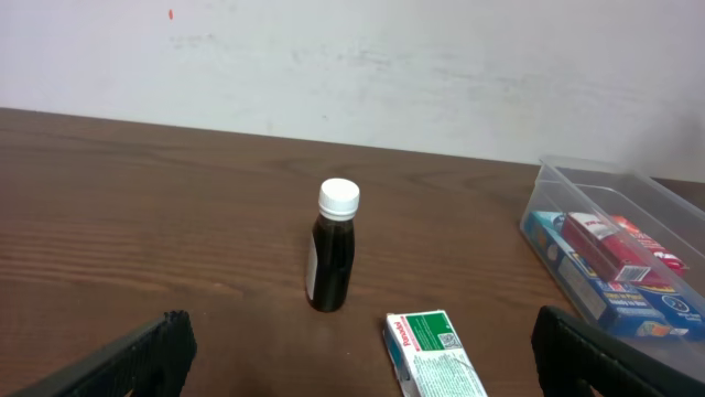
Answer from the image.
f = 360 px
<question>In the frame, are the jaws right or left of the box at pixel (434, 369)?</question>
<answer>left</answer>
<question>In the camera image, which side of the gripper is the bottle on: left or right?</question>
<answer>left</answer>
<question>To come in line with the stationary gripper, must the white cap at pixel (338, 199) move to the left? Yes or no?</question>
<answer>No</answer>
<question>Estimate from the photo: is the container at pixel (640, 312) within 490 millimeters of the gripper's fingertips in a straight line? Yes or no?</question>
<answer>Yes</answer>
